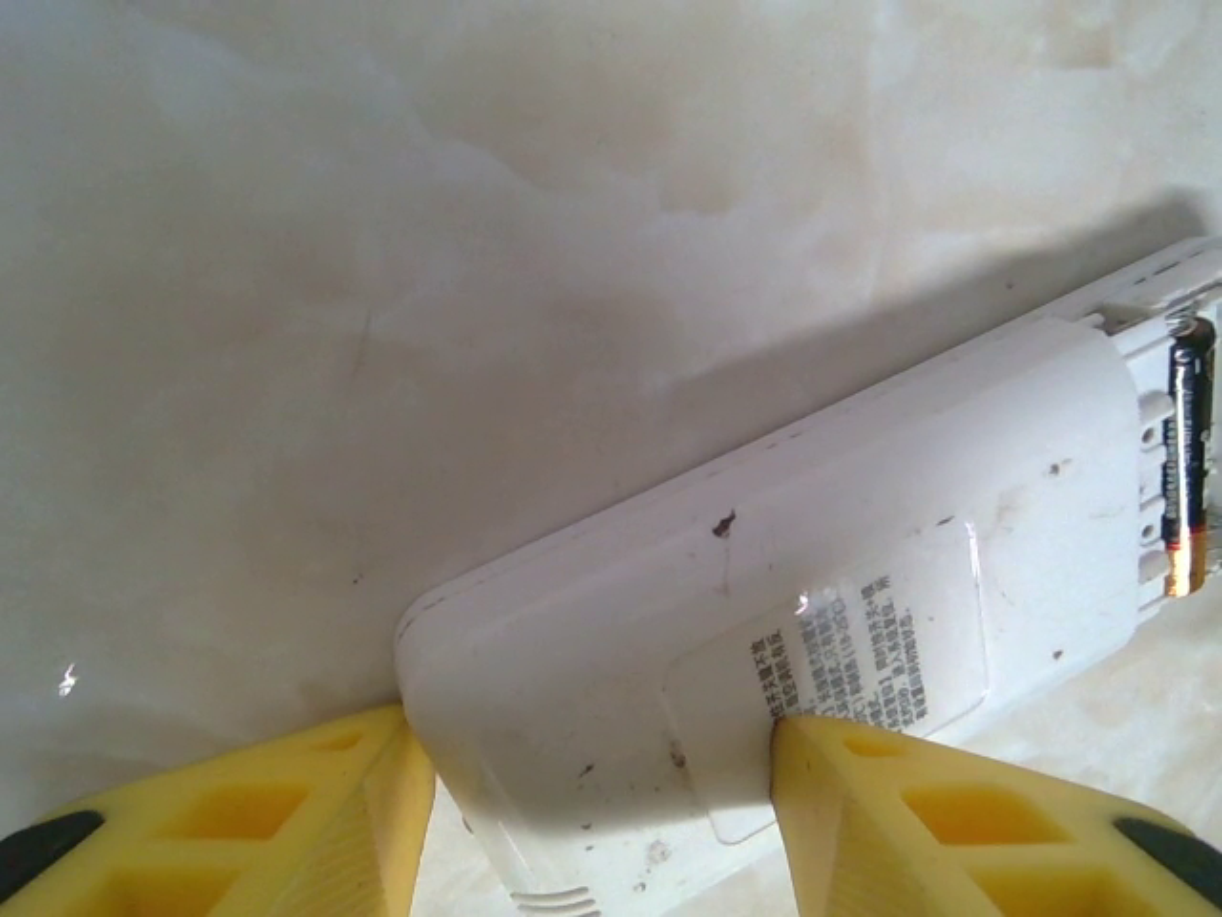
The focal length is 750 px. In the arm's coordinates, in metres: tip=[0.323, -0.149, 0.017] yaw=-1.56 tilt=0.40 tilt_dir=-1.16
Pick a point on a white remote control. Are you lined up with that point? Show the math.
White remote control: at (764, 631)
Going straight down, the gripper lands at: (604, 739)
Error right in the image: about 0.015 m
Error up in the image: about 0.019 m
Image right, in the arm's axes = (cos(yaw), sin(yaw)) = (cos(-1.56), sin(-1.56)) = (0.011, -1.000)
Image up, in the arm's axes = (-sin(yaw), cos(yaw)) = (1.000, 0.011)
Move = error right * image right + error up * image up = 0.015 * (0.011, -1.000) + 0.019 * (1.000, 0.011) = (0.019, -0.015) m
New position = tip + move = (0.323, -0.149) + (0.019, -0.015) = (0.342, -0.164) m
Length of the move = sqrt(0.019^2 + (-0.015)^2) = 0.024 m
Lined up (within 0.02 m)? 0.024 >= 0.02, so no
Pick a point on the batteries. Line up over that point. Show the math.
Batteries: at (1188, 459)
Going straight down, the gripper lands at: (604, 739)
Error right in the image: about 0.080 m
Error up in the image: about 0.032 m
Image right, in the arm's axes = (cos(yaw), sin(yaw)) = (cos(-1.56), sin(-1.56)) = (0.011, -1.000)
Image up, in the arm's axes = (-sin(yaw), cos(yaw)) = (1.000, 0.011)
Move = error right * image right + error up * image up = 0.080 * (0.011, -1.000) + 0.032 * (1.000, 0.011) = (0.033, -0.080) m
New position = tip + move = (0.323, -0.149) + (0.033, -0.080) = (0.356, -0.229) m
Length of the move = sqrt(0.033^2 + (-0.080)^2) = 0.087 m
Lined up already (within 0.02 m)? 0.087 >= 0.02, so no
